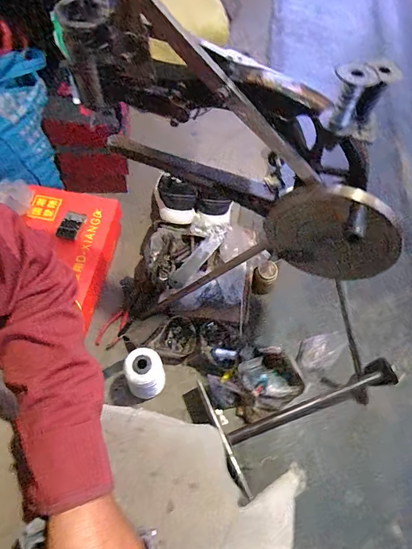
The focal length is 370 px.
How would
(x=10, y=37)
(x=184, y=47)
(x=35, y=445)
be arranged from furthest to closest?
(x=10, y=37)
(x=184, y=47)
(x=35, y=445)

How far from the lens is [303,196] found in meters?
0.446

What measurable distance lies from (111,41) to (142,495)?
0.455 metres

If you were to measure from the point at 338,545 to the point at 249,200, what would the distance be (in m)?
0.670

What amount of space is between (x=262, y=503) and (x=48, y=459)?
8.52 inches

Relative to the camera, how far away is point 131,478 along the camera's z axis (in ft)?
1.165

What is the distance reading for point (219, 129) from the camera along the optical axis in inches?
42.81

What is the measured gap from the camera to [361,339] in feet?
2.772

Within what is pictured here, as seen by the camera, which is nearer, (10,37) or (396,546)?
(396,546)

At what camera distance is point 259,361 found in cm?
76.2

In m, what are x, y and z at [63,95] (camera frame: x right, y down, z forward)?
(-0.317, -0.398, 0.820)

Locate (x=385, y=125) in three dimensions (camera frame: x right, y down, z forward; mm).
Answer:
(555, -459, 1141)

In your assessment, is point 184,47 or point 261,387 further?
point 261,387

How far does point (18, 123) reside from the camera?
2.496 feet

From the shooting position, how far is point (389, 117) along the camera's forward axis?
115.0 centimetres

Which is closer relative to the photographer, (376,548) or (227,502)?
(227,502)

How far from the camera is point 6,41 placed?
0.957 m

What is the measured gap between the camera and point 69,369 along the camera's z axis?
31.0 centimetres

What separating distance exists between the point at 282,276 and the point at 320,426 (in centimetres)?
33.7

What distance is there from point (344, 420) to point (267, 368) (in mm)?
204

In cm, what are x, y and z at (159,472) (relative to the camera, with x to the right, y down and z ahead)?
(-4.6, 19.8, 36.8)

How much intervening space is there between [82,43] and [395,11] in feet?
4.759

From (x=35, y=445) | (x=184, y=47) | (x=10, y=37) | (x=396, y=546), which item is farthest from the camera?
(x=10, y=37)
